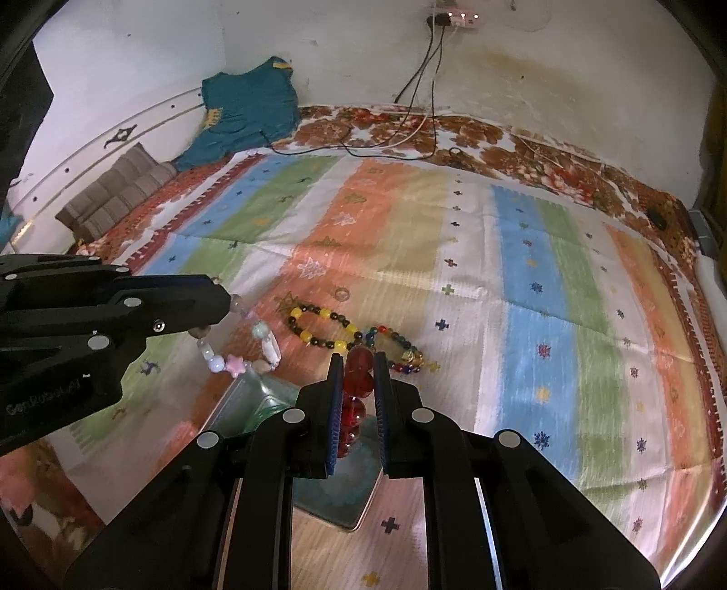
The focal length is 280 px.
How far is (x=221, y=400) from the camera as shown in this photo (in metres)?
0.198

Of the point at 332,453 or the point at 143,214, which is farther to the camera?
the point at 143,214

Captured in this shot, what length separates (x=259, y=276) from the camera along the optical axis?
1.237ft

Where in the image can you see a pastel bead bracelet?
[236, 358]

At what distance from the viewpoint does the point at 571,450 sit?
20.7 centimetres

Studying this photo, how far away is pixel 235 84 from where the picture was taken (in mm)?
789

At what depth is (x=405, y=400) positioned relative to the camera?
0.091 m

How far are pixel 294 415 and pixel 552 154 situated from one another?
97.6cm

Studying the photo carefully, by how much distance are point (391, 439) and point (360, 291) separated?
0.969 ft

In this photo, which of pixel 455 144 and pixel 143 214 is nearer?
pixel 143 214

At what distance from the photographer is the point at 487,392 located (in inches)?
10.41

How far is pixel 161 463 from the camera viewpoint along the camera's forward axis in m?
0.190

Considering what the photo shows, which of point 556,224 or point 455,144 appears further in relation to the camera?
point 455,144

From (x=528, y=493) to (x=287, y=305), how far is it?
0.331 m

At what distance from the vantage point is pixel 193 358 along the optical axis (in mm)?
284

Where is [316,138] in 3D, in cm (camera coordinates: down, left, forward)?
(-48.9, 14.4, 75.6)

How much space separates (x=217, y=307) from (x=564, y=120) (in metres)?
1.082

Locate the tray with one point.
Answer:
(345,499)

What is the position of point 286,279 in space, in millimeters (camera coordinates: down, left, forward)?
(-24, 104, 375)
